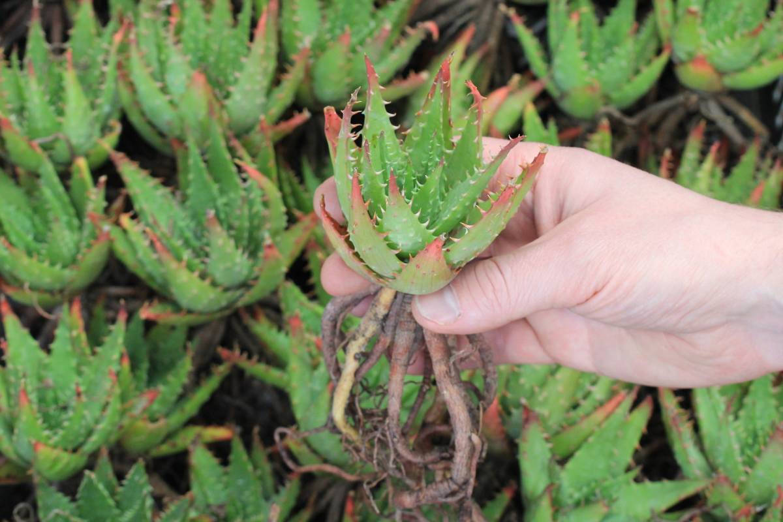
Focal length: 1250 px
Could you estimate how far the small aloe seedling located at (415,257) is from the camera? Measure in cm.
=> Seen from the camera, the small aloe seedling located at (415,257) lies at a depth of 46.6cm.
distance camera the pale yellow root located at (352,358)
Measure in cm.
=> Seen from the camera, the pale yellow root located at (352,358) lies at a depth of 53.4cm.
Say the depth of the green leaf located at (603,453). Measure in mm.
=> Seen from the camera, the green leaf located at (603,453) lies at a depth of 608mm.
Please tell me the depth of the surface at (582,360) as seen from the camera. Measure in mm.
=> The z-distance from the camera to the surface at (582,360) is 607mm.
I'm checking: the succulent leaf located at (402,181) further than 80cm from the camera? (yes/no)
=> no
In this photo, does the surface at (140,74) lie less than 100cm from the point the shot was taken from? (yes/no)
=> yes
